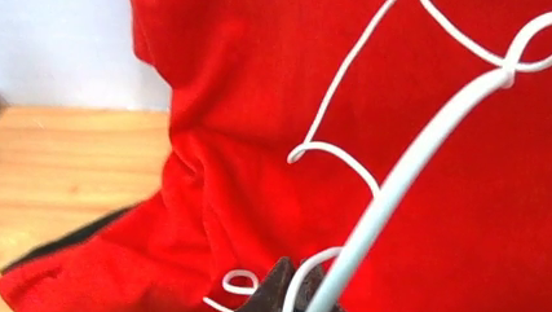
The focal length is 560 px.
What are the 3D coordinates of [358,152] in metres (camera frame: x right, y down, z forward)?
(0.046, -0.002, 0.304)

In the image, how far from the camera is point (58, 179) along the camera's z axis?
0.502m

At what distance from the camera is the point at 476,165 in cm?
21.9

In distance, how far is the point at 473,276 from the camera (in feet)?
0.782

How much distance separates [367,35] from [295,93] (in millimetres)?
97

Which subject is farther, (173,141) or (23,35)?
(23,35)

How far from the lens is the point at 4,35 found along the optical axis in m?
0.499

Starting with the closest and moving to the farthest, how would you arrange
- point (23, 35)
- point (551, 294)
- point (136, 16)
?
point (551, 294)
point (136, 16)
point (23, 35)

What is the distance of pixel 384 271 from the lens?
31.9 centimetres

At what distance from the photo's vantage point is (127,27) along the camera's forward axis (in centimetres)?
48.5

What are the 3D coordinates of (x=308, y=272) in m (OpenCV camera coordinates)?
(0.008, 0.028, 0.132)

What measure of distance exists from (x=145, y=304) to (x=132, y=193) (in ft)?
0.413

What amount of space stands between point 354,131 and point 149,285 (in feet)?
0.634

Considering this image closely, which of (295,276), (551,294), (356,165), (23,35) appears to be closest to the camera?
(295,276)

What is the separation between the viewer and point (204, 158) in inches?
16.59

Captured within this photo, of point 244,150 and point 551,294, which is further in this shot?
point 244,150

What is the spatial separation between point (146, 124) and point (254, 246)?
218mm

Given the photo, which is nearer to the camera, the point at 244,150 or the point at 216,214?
the point at 216,214

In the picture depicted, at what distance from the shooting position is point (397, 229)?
30.5cm

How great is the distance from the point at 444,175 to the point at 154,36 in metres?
0.250

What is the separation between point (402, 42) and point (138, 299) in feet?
0.879

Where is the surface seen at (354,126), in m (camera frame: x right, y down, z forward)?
(0.042, -0.015, 0.291)

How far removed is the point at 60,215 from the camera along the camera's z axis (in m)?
0.476
